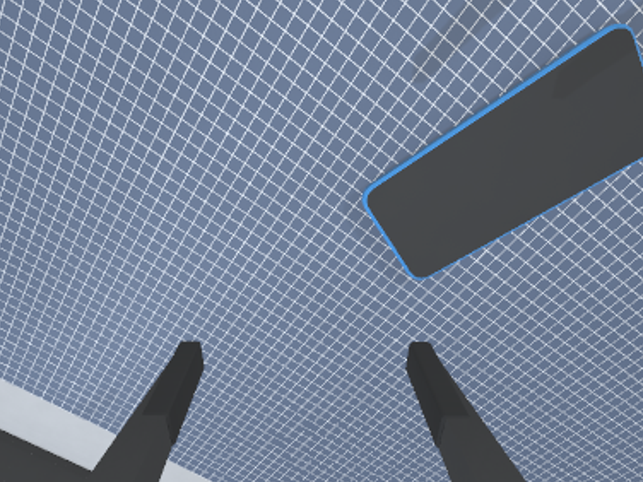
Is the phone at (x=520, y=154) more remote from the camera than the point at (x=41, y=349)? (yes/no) no
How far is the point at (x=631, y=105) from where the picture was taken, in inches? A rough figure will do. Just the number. 7
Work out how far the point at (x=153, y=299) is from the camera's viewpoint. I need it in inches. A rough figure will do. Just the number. 9
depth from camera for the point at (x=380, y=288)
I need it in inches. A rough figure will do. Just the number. 9
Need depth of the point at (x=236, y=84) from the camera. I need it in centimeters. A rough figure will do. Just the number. 18
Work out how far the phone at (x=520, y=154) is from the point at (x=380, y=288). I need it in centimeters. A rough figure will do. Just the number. 11
